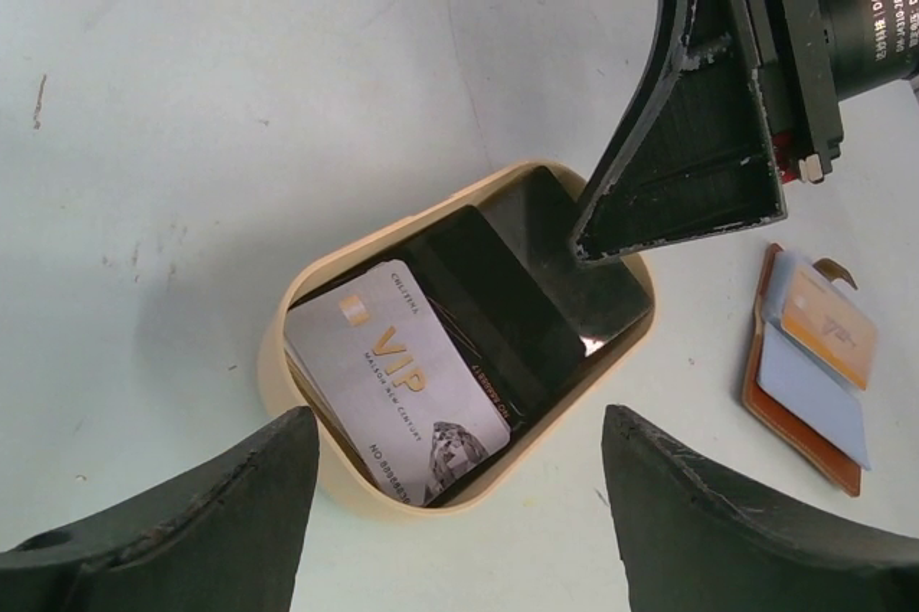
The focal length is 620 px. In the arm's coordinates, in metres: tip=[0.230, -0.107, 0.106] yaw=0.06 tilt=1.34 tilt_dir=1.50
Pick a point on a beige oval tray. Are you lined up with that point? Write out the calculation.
Beige oval tray: pixel (346, 483)
Where the gripper would land if it went straight down: (364, 475)
Offset right in the picture ≈ -0.003 m
Offset up in the picture ≈ -0.001 m
Picture right, in the arm's axes = (cos(yaw), sin(yaw)) = (cos(0.06), sin(0.06)) = (0.998, 0.060)
Picture up, in the arm's axes = (-sin(yaw), cos(yaw)) = (-0.060, 0.998)
Move = offset right · picture right + offset up · picture up = -0.003 · (0.998, 0.060) + (-0.001) · (-0.060, 0.998) = (-0.003, -0.001) m
Target = tip + move = (0.230, -0.107) + (-0.003, -0.001) = (0.227, -0.108) m
Distance to move = √((-0.003)² + (-0.001)²) = 0.003 m
Lined up (within 0.02 m)? 0.003 < 0.02, so yes
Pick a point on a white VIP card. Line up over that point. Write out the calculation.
White VIP card: pixel (383, 367)
Where the gripper would land if it went straight down: (364, 475)
Offset right in the picture ≈ 0.009 m
Offset up in the picture ≈ 0.045 m
Picture right, in the arm's axes = (cos(yaw), sin(yaw)) = (cos(0.06), sin(0.06)) = (0.998, 0.060)
Picture up, in the arm's axes = (-sin(yaw), cos(yaw)) = (-0.060, 0.998)
Move = offset right · picture right + offset up · picture up = 0.009 · (0.998, 0.060) + 0.045 · (-0.060, 0.998) = (0.006, 0.045) m
Target = tip + move = (0.230, -0.107) + (0.006, 0.045) = (0.236, -0.062) m
Distance to move = √(0.006² + 0.045²) = 0.045 m
Lined up before the move (within 0.02 m)? 0.045 ≥ 0.02, so no
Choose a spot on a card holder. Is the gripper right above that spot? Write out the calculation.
Card holder: pixel (828, 460)
Where the gripper would land if it went straight down: (364, 475)
Offset right in the picture ≈ 0.303 m
Offset up in the picture ≈ 0.046 m
Picture right, in the arm's axes = (cos(yaw), sin(yaw)) = (cos(0.06), sin(0.06)) = (0.998, 0.060)
Picture up, in the arm's axes = (-sin(yaw), cos(yaw)) = (-0.060, 0.998)
Move = offset right · picture right + offset up · picture up = 0.303 · (0.998, 0.060) + 0.046 · (-0.060, 0.998) = (0.300, 0.064) m
Target = tip + move = (0.230, -0.107) + (0.300, 0.064) = (0.530, -0.043) m
Distance to move = √(0.300² + 0.064²) = 0.307 m
Lined up (within 0.02 m)? 0.307 ≥ 0.02, so no
